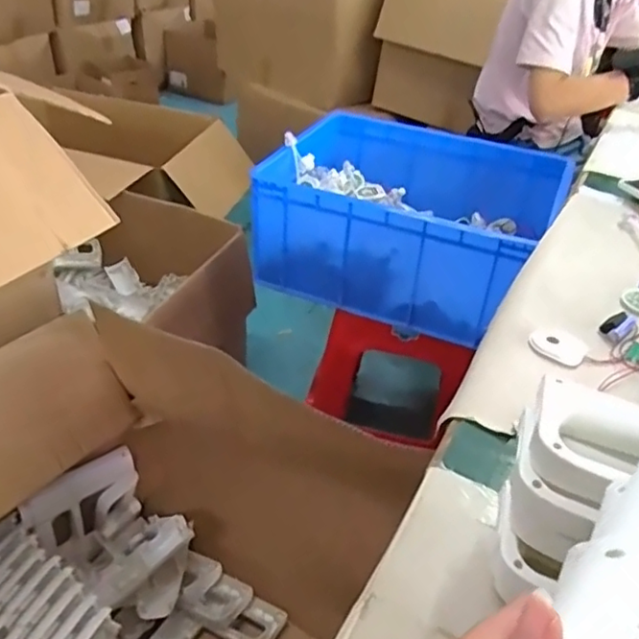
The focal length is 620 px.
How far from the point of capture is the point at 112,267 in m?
1.611

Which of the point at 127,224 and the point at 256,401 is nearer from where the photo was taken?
the point at 256,401

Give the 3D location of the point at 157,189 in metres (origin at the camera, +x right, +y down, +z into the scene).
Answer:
(-0.443, -0.356, 1.697)

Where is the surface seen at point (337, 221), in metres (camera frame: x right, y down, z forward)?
(0.031, -0.171, 1.079)

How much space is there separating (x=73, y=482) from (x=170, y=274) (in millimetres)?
588

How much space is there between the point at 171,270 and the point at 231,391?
753 millimetres

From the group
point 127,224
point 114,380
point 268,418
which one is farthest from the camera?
point 127,224

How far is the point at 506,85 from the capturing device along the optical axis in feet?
4.549

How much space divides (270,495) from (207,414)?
32.6cm

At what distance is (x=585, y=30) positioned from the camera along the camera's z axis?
1.249 m

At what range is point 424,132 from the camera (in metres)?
1.337

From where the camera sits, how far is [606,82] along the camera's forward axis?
1.193m

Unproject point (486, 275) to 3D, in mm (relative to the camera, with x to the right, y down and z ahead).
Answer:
(273, -71, 1008)

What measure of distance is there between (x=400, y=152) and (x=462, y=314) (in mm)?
462

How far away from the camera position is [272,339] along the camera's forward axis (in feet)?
6.193

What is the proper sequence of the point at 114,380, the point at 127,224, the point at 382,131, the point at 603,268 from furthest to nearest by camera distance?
the point at 127,224 > the point at 382,131 > the point at 114,380 > the point at 603,268

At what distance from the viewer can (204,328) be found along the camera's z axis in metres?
1.315

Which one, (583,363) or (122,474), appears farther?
(122,474)

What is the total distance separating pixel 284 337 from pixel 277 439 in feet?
3.064

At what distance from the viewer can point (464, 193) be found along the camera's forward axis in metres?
1.349

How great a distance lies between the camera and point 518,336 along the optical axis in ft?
2.237

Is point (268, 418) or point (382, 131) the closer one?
point (268, 418)

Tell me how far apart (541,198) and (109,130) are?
1.311 meters
